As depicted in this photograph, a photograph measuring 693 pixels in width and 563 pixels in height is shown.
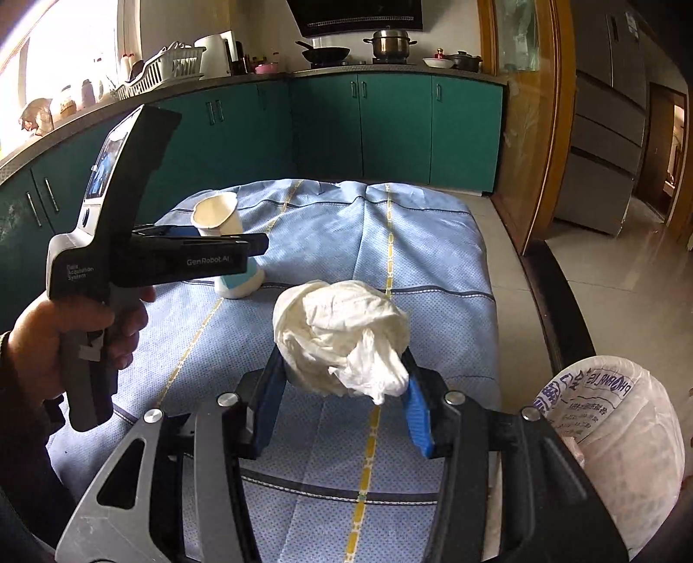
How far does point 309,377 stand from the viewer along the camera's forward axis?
102mm

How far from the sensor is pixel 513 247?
41.79 inches

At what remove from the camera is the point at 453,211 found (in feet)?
1.079

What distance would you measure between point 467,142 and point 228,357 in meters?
1.591

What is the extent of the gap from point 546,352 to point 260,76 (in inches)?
65.42

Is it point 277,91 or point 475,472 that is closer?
point 475,472

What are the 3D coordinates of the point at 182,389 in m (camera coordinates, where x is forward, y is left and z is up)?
(0.160, 0.120, -0.081)

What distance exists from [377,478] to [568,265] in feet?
4.494

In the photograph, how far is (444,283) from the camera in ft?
0.743

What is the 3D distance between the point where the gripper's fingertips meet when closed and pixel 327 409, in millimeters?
49

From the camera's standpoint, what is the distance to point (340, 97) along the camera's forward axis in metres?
1.268

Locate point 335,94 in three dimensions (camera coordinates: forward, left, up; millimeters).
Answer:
(1261, 45, 1068)

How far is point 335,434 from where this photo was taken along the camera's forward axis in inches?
5.46

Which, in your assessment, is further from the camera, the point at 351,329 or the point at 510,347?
the point at 510,347

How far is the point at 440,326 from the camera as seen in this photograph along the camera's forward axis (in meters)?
0.193

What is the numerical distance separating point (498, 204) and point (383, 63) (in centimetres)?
110.7

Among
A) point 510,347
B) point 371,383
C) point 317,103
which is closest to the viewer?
point 371,383

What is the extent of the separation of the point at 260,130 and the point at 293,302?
4.307 ft

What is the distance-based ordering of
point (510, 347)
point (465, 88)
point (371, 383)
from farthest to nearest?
point (465, 88)
point (510, 347)
point (371, 383)

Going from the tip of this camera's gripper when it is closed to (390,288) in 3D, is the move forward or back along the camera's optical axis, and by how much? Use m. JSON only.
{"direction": "forward", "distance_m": 0.098}

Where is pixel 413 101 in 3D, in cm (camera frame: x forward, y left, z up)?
(119.4, -38.6, 98.9)

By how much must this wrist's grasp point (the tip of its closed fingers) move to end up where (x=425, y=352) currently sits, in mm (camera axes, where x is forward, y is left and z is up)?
(51, -57, -15)

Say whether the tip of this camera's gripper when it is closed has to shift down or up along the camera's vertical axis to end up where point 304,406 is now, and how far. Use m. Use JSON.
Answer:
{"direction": "down", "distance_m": 0.042}

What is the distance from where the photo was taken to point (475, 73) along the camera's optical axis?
0.976m

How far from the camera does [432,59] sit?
1036mm

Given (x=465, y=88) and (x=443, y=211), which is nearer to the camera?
(x=443, y=211)

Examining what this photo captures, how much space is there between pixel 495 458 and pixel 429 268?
0.578 ft
